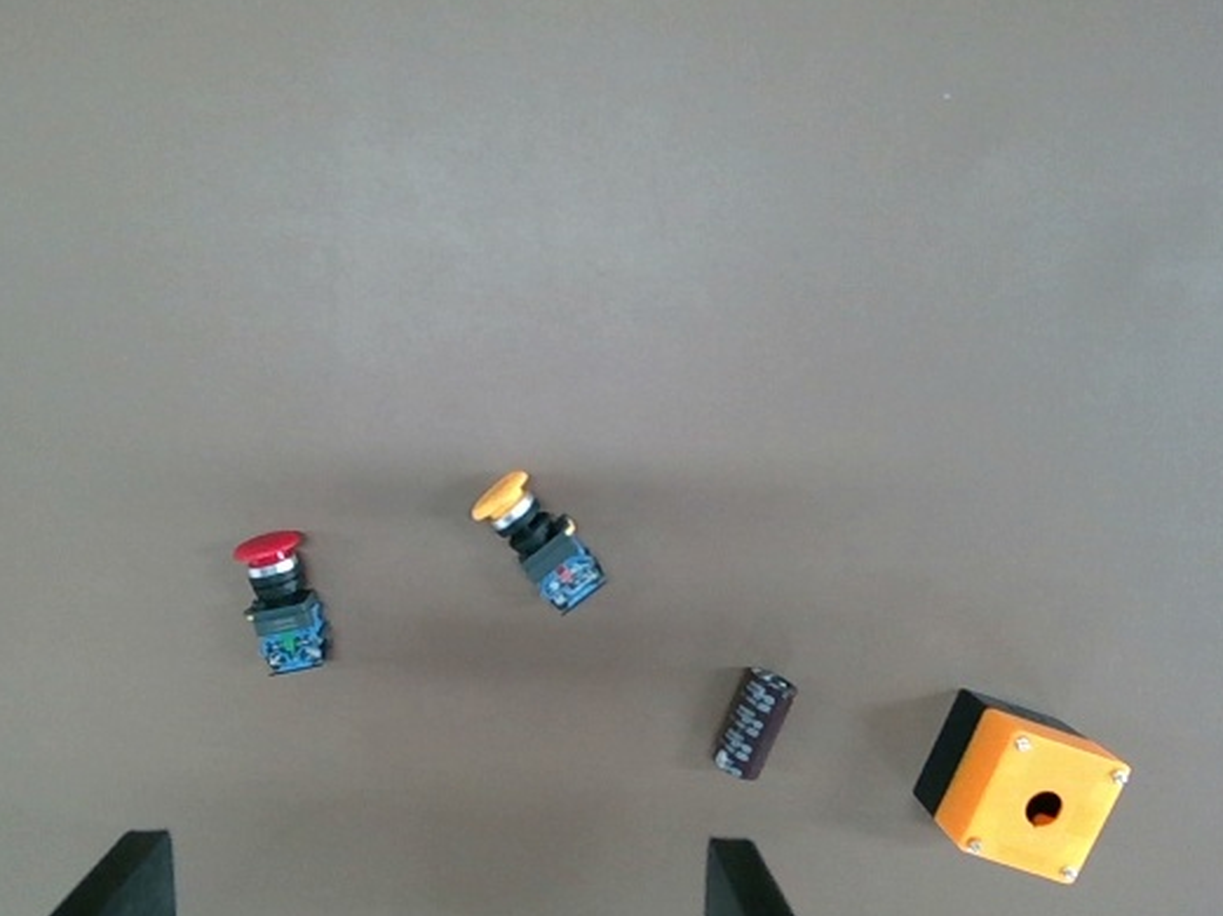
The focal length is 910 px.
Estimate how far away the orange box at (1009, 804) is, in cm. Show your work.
Actual span ≈ 8.8 cm
Edges: (984, 858), (1051, 718)
Span in pixels = √((1051 - 984)² + (858 - 718)²) = 155 px
Depth = focal length × actual span / span in pixels = 910 × 8.8 / 155 = 51.7 cm
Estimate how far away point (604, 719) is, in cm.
55.8
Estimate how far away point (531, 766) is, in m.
0.56
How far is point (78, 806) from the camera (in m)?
0.57
